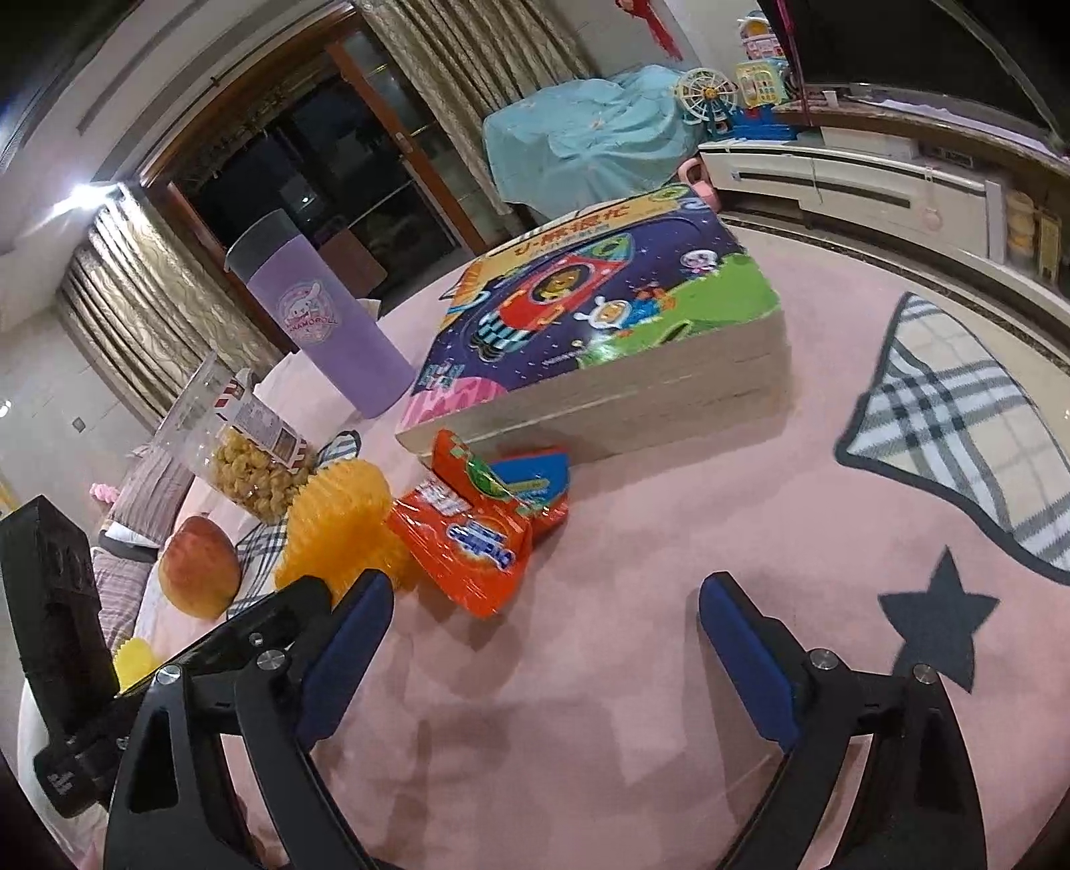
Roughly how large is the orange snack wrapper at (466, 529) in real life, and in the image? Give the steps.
Real size ≈ 5.1 cm
Endpoints: (418, 485), (520, 578)
Size in the image = √((520 − 418)² + (578 − 485)²) = 138 px
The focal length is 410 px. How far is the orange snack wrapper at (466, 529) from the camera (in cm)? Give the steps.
Distance from the camera = focal length × real size ÷ size in the image = 410 × 5.1 ÷ 138 = 15.2 cm
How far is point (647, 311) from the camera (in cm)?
15.5
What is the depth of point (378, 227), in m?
2.829
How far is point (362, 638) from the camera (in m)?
0.092
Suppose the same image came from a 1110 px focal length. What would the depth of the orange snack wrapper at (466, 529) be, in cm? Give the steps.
Distance from the camera = focal length × real size ÷ size in the image = 1110 × 5.1 ÷ 138 = 41.0 cm
